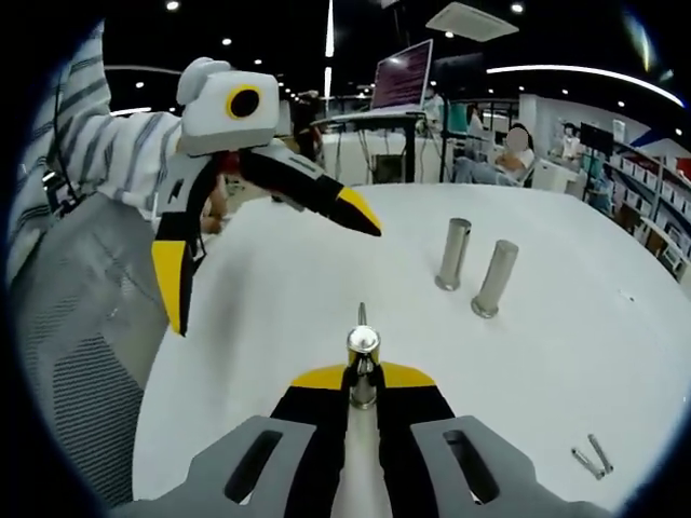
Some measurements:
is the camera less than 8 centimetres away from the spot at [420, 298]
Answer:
No.
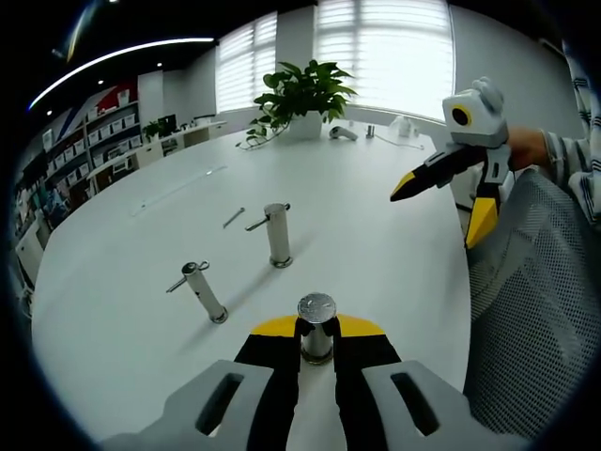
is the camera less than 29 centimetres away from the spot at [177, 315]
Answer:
Yes.
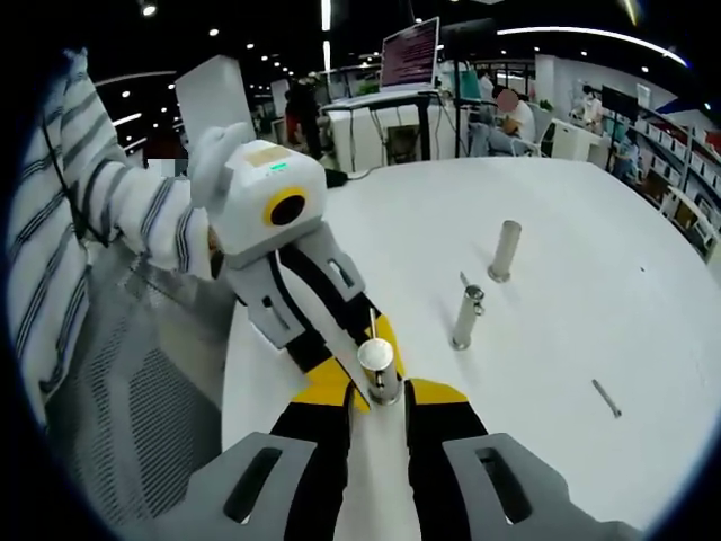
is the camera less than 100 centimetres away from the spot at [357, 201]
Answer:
Yes.
